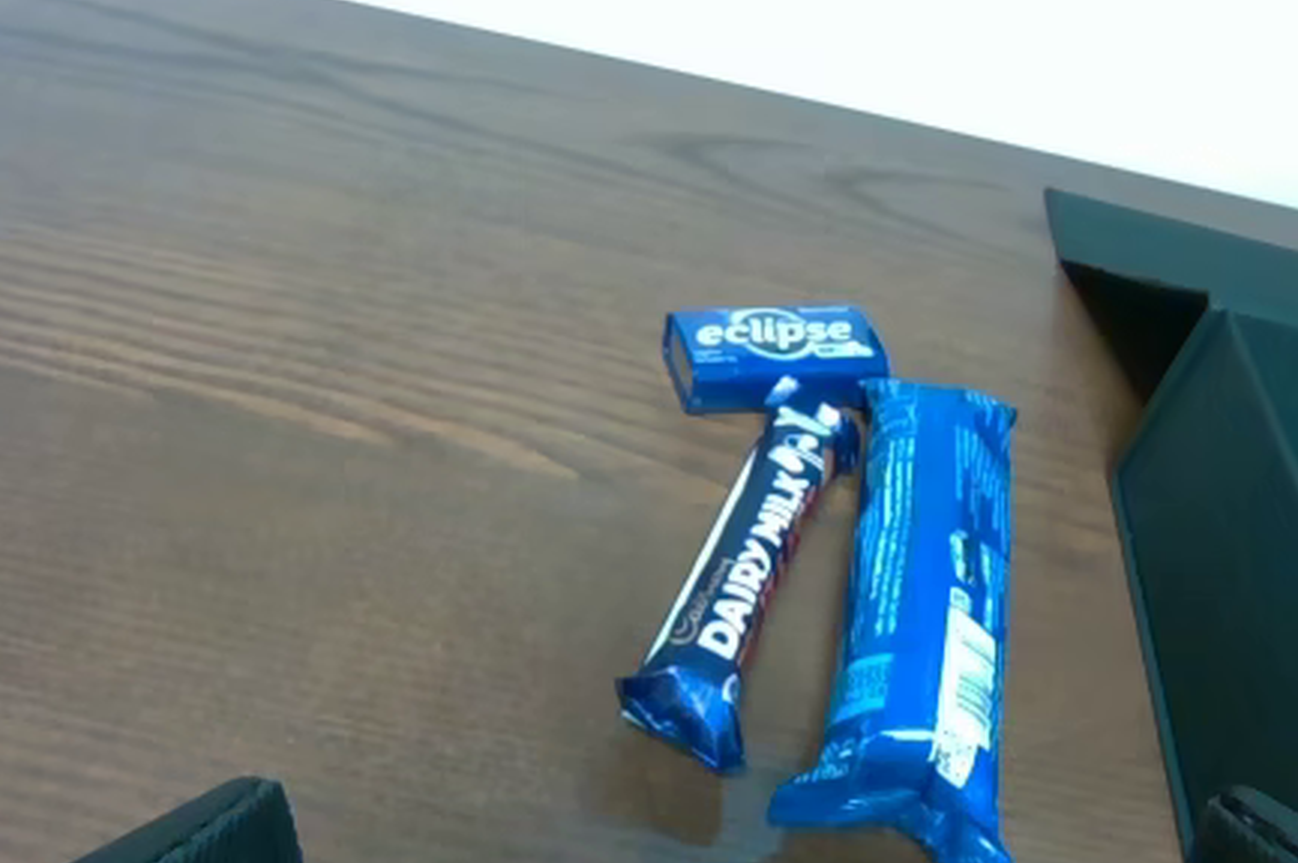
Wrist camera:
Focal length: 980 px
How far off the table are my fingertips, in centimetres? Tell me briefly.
The drop is 13.8 centimeters.

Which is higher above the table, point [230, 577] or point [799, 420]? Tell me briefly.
It's point [799, 420].

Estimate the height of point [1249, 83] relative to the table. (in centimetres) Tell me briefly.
It's 6.0 centimeters up.

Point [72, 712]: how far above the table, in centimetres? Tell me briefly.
Its height is 0.0 centimeters.

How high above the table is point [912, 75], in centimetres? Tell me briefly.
It's 2.2 centimeters up.

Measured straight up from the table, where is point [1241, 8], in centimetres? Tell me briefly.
It's 9.7 centimeters up.

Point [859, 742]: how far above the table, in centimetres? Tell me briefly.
It's 3.6 centimeters up.

